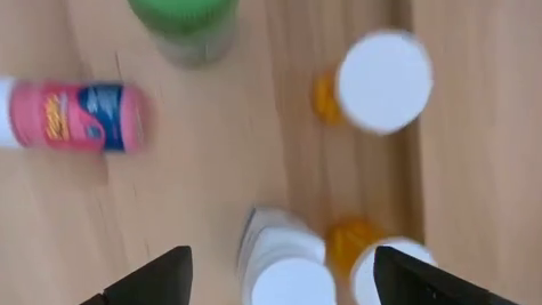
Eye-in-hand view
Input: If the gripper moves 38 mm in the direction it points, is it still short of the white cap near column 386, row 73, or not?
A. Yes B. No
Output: A
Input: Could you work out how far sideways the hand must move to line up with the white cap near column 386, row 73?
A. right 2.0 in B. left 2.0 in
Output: A
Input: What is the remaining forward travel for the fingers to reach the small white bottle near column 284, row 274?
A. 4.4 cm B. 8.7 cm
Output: A
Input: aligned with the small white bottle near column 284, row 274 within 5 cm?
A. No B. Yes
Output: B
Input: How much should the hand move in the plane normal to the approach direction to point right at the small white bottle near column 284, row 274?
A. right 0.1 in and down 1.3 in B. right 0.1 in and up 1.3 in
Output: A
